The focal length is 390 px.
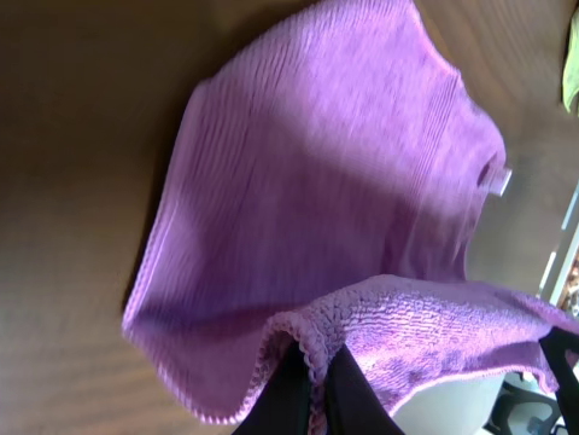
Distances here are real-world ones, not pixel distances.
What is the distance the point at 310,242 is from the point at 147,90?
9.7 centimetres

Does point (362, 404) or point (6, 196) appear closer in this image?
point (362, 404)

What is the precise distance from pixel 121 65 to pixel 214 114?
0.100 ft

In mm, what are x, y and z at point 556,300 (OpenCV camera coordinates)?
(686, 213, 961)

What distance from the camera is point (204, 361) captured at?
0.14 meters

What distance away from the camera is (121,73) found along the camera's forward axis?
0.11 metres

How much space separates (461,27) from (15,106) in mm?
234

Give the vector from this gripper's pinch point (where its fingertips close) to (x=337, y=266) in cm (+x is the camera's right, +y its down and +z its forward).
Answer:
(2.0, -0.9, 10.4)

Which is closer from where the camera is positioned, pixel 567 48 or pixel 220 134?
pixel 220 134

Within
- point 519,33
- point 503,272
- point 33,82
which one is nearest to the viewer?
point 33,82

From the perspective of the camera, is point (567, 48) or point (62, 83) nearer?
point (62, 83)

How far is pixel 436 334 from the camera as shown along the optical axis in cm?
16.2

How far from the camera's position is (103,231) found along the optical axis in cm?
11.9

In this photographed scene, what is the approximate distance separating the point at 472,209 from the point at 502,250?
19.1 cm

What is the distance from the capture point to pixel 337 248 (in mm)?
198

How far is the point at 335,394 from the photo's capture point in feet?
0.21

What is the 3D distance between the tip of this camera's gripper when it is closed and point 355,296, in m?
0.03

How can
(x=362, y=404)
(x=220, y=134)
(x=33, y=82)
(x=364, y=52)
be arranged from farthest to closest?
(x=364, y=52)
(x=220, y=134)
(x=33, y=82)
(x=362, y=404)

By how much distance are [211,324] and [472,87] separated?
23.5 centimetres

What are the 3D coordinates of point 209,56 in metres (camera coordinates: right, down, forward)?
(-0.025, -0.051, 0.125)

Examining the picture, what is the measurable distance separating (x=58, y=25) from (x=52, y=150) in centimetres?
3.0

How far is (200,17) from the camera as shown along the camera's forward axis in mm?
120

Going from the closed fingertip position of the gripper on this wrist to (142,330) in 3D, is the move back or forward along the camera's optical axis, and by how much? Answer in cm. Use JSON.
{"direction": "forward", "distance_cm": 3.9}

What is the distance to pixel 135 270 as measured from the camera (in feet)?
0.43

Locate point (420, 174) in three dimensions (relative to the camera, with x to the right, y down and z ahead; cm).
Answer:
(8.1, -2.6, 23.9)

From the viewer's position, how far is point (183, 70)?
12.1cm

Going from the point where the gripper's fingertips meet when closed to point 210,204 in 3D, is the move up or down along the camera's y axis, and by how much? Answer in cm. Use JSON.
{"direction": "up", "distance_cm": 3.8}
